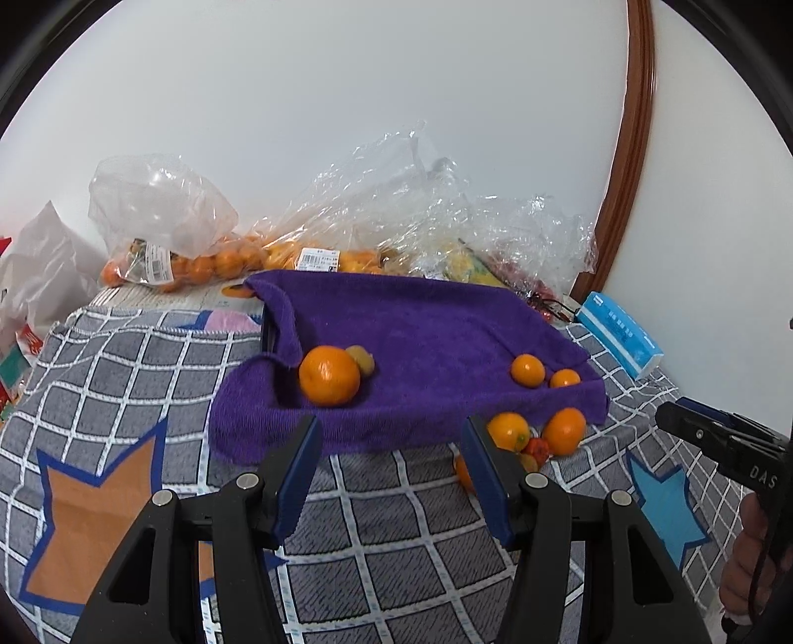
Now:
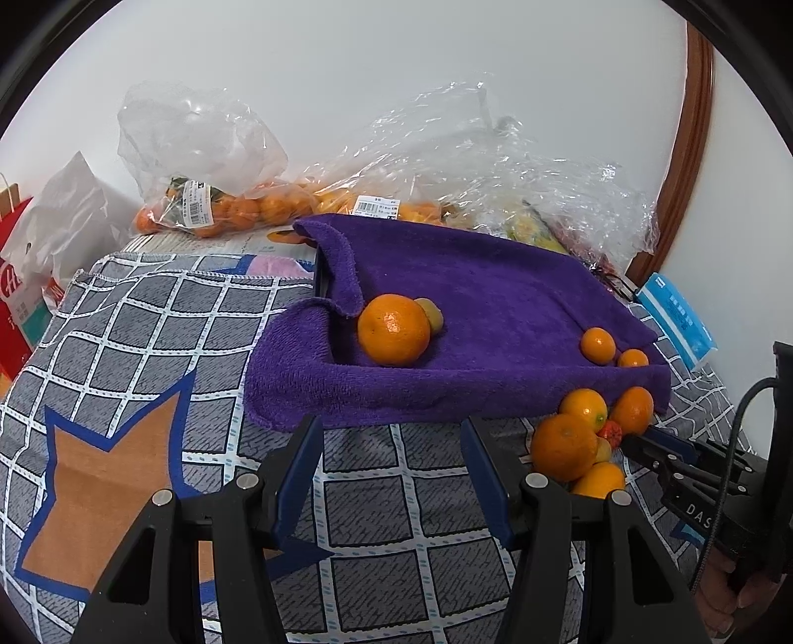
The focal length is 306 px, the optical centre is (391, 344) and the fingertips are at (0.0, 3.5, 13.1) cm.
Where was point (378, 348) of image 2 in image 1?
[315, 393]
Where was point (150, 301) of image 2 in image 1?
[123, 355]
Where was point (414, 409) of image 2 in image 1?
[350, 442]
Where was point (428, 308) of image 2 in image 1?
[358, 355]
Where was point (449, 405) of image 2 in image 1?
[378, 438]
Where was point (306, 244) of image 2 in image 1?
[256, 298]
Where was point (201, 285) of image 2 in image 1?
[166, 340]
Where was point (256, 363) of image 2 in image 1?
[217, 411]
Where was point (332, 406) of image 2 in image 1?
[280, 443]
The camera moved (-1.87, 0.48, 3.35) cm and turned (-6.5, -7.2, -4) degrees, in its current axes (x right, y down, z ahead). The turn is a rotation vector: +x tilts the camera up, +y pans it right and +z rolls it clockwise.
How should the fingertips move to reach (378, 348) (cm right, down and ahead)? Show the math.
In image 1: (315, 393)
Lens distortion: too large to triangulate
Depth ≈ 17.0 cm
Right of the camera = (x - centre x) * depth / focal length = (378 - 391) * 17.0 / 306 = -0.7 cm
Down from the camera = (y - centre y) * depth / focal length = (348 - 344) * 17.0 / 306 = 0.2 cm
Offset = (right, down, depth) - fingertips = (-0.7, 0.2, 17.0) - (0.0, 3.5, 13.1) = (-0.7, -3.3, 3.9) cm
If I closed now, would that point be between the fingertips? no
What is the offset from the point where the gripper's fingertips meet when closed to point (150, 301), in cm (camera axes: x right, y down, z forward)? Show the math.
In image 1: (123, 355)
Lens distortion: too large to triangulate
Depth ≈ 18.0 cm
Right of the camera ≈ -18.5 cm
Down from the camera ≈ -3.3 cm
Offset = (right, down, depth) - fingertips = (-18.5, -3.3, 18.0) - (0.0, 3.5, 13.1) = (-18.5, -6.8, 4.9) cm
If I closed now, would that point be between the fingertips? no
